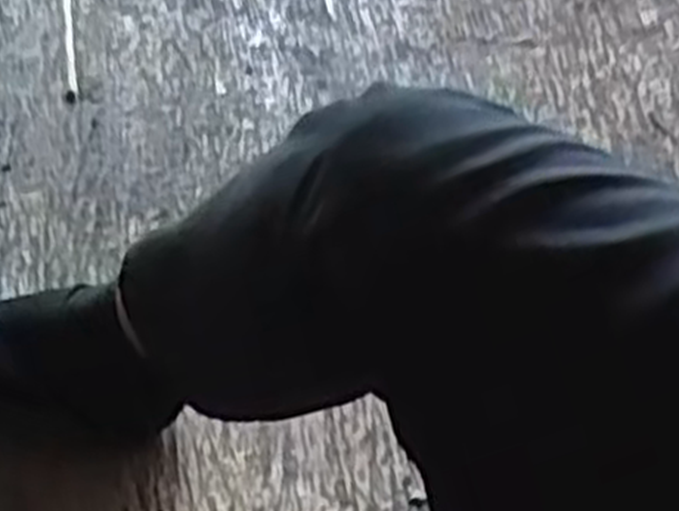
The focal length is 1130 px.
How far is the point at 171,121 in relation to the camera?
1.145 meters

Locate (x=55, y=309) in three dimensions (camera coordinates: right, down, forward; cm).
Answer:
(-21.0, 4.0, 82.5)

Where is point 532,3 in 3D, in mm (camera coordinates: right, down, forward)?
(211, -275, 1301)

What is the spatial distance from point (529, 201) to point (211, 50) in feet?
2.656

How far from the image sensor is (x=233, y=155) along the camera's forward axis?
110.8 centimetres

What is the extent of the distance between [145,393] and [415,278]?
415 millimetres

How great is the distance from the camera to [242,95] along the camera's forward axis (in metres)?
1.168

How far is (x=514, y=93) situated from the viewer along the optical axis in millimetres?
1197

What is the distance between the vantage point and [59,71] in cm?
118.6

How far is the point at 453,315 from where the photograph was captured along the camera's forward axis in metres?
0.459

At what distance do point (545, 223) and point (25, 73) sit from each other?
2.801 feet

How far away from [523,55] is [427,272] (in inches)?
32.45

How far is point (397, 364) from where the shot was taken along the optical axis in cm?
46.7

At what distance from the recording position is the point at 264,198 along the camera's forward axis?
558mm

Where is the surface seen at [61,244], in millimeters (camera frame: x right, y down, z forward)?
(-251, -10, 1012)

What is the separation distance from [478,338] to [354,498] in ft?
1.370

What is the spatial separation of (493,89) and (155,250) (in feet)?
1.983

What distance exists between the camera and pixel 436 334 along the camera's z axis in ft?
1.511
